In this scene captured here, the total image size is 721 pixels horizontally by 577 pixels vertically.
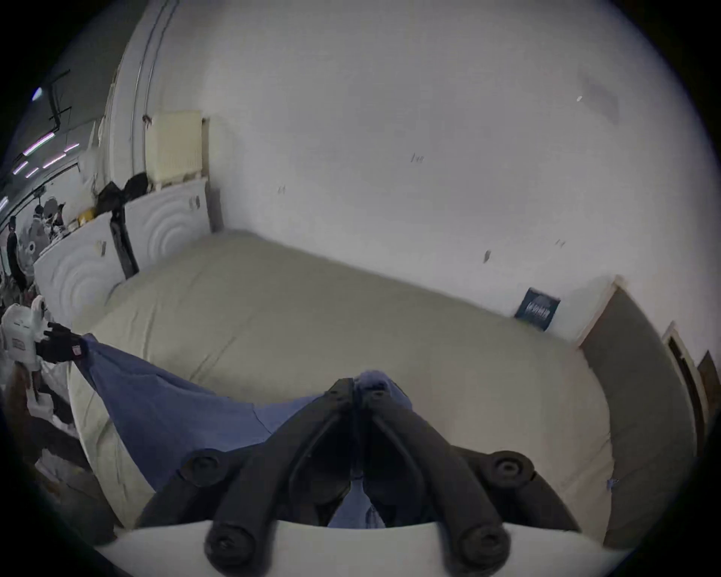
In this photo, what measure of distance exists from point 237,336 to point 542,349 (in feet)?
3.22

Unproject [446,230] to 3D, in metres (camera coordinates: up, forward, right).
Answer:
(0.218, 0.741, 0.320)

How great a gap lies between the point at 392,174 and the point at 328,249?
454mm

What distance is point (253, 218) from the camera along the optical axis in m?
1.12

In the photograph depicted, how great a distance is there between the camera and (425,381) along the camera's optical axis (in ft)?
1.52

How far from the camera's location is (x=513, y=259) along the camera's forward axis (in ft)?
2.20

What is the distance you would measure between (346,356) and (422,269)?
20.11 inches

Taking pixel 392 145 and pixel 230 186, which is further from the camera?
pixel 230 186

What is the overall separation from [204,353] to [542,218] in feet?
3.72

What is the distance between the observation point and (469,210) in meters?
0.67

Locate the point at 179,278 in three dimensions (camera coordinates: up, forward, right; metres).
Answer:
(0.043, 0.676, -0.750)

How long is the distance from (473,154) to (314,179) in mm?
657

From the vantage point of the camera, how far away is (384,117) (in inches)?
24.25

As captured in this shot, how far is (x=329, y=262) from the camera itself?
92.4cm

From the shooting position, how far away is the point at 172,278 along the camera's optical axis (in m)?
0.67

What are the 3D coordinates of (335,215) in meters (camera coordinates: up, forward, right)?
(0.322, 0.900, -0.110)

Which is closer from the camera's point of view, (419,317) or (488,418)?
(488,418)

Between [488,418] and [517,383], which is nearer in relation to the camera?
[488,418]

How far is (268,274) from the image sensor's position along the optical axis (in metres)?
0.79

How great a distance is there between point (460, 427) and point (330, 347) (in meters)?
0.36

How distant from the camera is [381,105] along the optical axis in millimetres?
595

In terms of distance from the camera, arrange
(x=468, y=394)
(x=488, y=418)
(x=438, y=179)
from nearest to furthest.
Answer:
(x=488, y=418)
(x=468, y=394)
(x=438, y=179)

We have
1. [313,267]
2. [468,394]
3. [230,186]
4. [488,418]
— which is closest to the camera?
[488,418]
